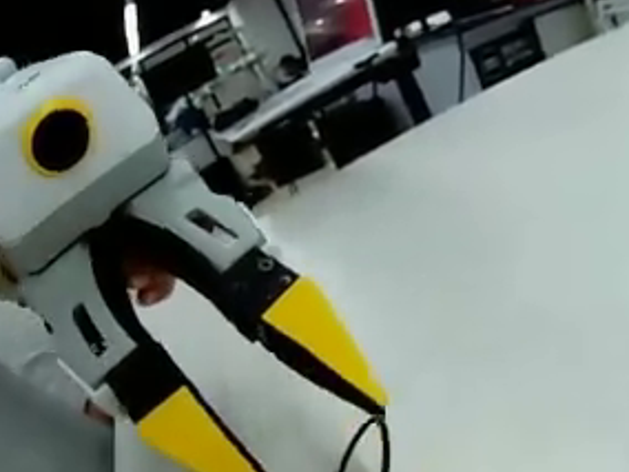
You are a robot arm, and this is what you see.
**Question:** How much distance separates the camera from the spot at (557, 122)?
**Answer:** ~15.3 in

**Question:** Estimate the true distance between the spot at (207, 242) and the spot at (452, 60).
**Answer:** ~65.2 in

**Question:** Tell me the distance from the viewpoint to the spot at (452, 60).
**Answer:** ~62.5 in

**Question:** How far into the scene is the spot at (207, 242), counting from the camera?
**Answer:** ~6.3 in

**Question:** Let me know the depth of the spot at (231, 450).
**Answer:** ~4.9 in

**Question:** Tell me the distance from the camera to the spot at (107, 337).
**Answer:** ~5.6 in

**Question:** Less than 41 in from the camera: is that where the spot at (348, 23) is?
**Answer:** yes

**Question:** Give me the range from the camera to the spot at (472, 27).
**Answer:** ~61.9 in

